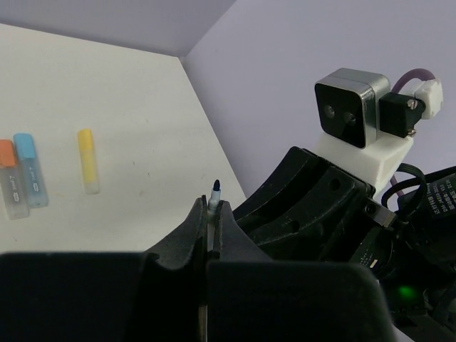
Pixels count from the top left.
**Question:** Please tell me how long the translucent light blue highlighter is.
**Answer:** 116mm

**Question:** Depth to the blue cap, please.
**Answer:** 416mm

